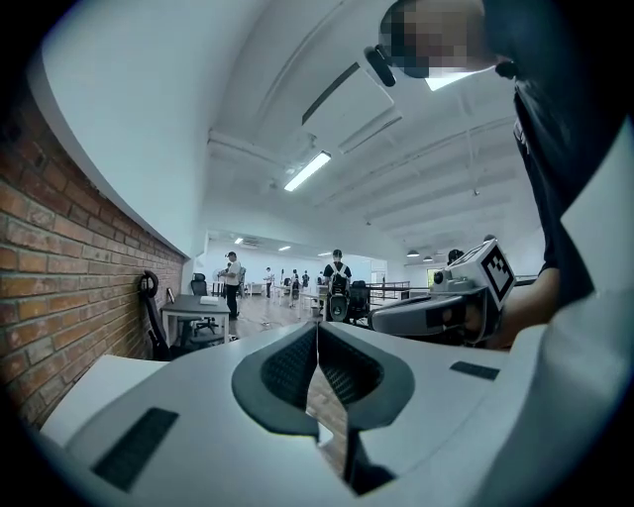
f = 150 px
1. Where along the depth axis is the point at x=401, y=217, counting from the camera?
Roughly 4.63 metres.
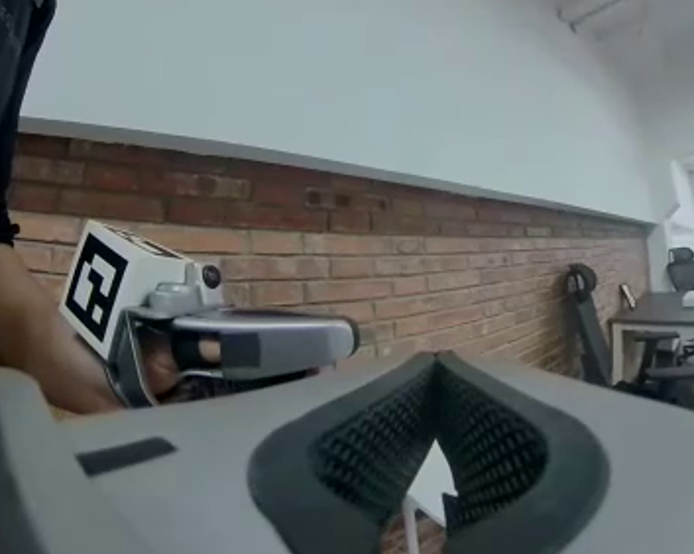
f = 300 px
2. Where along the depth axis is the point at x=531, y=260, counting from the camera?
Roughly 1.09 metres.
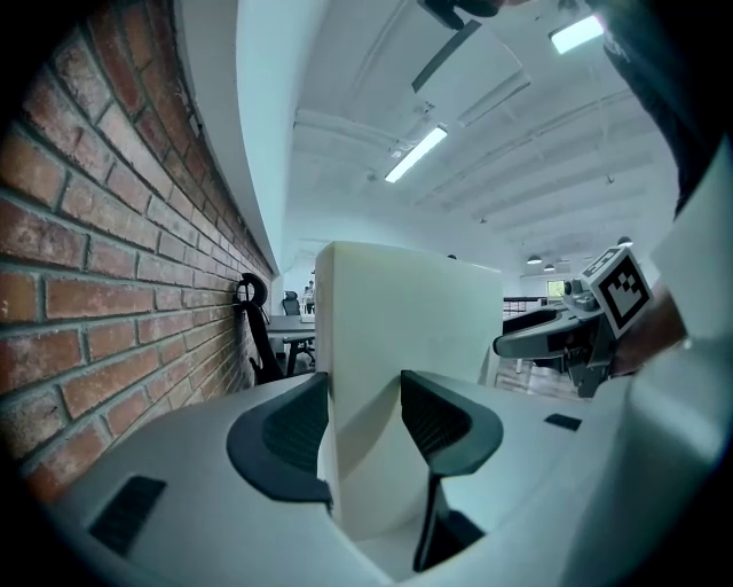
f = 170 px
3. Where along the depth axis is the point at x=239, y=389, counting from the camera?
Roughly 0.76 metres.
